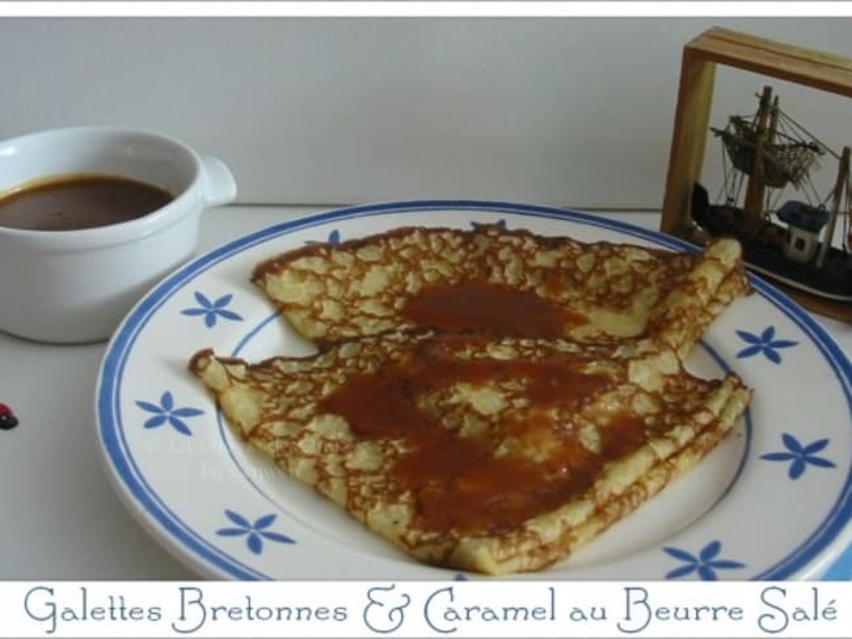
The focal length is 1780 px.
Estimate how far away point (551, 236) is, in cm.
71.2
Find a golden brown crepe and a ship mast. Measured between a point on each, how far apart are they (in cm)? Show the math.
Golden brown crepe: at (477, 434), depth ~ 60.5 cm
Ship mast: at (759, 163), depth ~ 71.6 cm
Gap in the image plane ~ 15.5 cm
Depth gap = 71.6 - 60.5 = 11.1 cm
Total distance = sqrt(gap in the image plane**2 + depth gap**2) = sqrt(15.5**2 + 11.1**2) = 19.1 cm
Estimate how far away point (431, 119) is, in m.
0.771
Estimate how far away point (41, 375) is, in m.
0.671
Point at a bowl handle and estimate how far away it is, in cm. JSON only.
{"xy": [218, 182], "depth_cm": 70.8}
